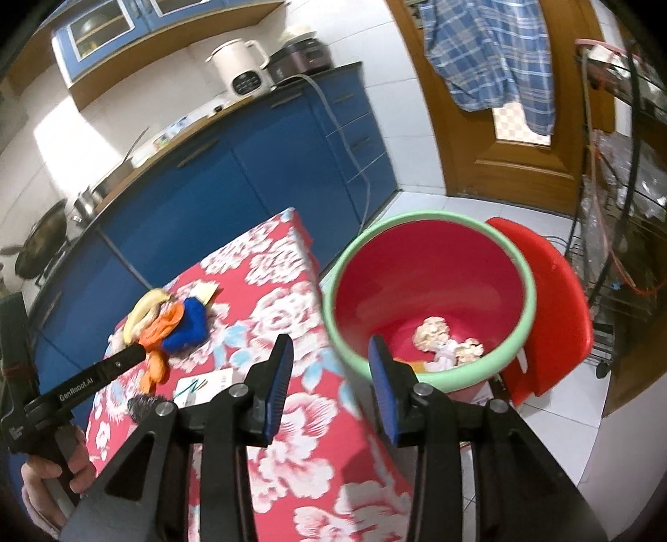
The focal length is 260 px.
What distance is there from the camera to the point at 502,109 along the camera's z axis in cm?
69.2

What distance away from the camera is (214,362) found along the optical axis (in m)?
0.278

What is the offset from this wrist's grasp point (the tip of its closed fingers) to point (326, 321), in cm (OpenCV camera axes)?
(-0.7, 1.2, 14.7)

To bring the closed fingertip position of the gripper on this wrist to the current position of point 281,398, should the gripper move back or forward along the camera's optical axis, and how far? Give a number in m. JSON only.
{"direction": "back", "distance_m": 0.042}

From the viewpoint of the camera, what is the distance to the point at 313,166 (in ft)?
3.090

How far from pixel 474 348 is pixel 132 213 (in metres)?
0.869

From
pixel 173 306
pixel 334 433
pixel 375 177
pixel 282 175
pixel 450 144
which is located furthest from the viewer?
pixel 375 177

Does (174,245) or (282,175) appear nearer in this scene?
(174,245)

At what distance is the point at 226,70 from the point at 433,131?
3.056 ft

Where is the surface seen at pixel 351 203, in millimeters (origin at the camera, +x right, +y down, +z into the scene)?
(92, -338, 1153)

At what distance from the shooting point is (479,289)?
35.0 cm

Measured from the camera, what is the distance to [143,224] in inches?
22.41

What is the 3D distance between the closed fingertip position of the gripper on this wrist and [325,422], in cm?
9.8

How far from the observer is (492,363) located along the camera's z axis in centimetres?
17.1

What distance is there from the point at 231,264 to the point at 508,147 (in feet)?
3.732

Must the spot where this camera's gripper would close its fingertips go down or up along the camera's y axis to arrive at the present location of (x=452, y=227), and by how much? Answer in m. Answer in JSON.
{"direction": "up", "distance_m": 0.105}

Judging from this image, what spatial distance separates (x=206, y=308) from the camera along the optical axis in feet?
1.190

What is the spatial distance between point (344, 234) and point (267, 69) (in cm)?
93.2

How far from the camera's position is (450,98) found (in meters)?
0.806

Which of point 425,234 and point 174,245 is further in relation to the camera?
point 174,245

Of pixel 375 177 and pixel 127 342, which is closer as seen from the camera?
pixel 127 342

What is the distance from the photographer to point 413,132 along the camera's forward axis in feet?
3.511

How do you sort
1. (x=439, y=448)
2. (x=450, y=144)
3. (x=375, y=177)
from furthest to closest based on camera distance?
(x=375, y=177) → (x=450, y=144) → (x=439, y=448)

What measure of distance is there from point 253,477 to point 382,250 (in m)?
0.324

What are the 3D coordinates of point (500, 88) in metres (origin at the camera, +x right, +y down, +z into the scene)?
(0.602, -0.673, 0.575)

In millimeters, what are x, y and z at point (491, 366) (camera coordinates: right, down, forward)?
(131, 74, 170)

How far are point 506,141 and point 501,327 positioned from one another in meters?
0.947
